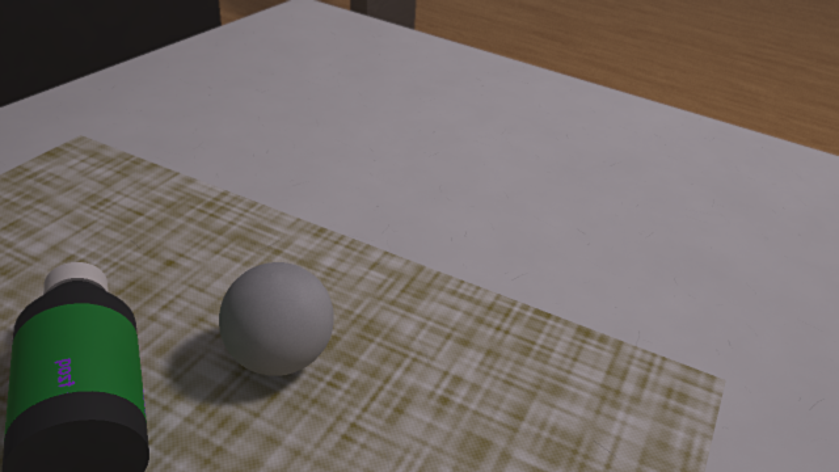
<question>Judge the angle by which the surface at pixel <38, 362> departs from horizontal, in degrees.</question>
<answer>22°</answer>
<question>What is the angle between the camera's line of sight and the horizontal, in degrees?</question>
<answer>36°</answer>
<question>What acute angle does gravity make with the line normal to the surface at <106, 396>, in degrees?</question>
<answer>34°</answer>
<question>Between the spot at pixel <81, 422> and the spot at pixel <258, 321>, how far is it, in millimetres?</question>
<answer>86mm</answer>
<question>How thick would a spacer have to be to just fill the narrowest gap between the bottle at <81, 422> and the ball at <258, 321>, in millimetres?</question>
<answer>38mm</answer>
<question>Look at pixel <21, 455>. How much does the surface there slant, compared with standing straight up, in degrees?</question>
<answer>0°</answer>
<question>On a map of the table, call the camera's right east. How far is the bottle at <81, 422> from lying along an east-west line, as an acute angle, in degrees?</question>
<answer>69°</answer>
